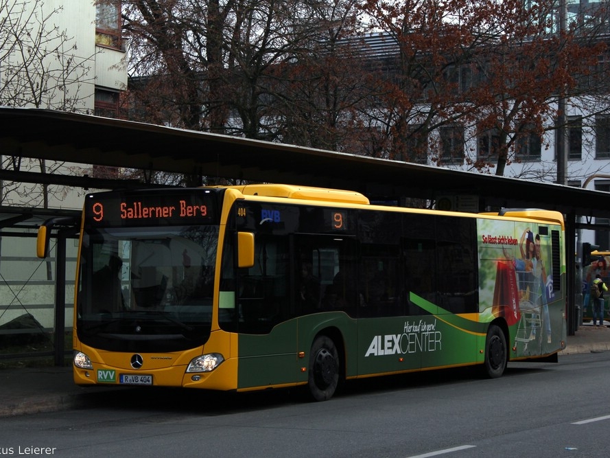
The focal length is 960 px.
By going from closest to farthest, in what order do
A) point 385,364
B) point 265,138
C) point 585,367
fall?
1. point 385,364
2. point 585,367
3. point 265,138

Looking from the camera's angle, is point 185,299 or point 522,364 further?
point 522,364

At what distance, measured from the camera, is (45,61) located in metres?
30.5

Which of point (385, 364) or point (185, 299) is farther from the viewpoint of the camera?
point (385, 364)

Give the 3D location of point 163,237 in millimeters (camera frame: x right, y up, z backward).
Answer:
(-1753, -111, -11865)

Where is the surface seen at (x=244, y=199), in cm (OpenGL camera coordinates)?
(-75, 37, -1194)

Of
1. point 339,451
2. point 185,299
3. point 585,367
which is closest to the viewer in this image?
point 339,451

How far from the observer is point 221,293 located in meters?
11.5

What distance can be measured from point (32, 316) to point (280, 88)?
11071 mm

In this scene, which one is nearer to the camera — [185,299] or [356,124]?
[185,299]

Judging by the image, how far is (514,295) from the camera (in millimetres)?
17524

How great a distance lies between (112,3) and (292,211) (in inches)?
558

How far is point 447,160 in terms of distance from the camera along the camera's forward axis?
32374 millimetres

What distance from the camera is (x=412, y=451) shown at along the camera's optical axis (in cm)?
856

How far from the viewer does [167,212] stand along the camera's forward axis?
1194cm

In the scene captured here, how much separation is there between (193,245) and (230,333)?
117 centimetres

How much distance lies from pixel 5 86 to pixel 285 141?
6919mm

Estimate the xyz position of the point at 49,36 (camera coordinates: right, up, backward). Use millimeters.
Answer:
(-8515, 6392, -31808)

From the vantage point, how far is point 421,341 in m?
14.9

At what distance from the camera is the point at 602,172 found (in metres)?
57.4

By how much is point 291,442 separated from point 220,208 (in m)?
3.54

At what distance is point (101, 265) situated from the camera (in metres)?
12.2

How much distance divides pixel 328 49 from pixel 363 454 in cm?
1716
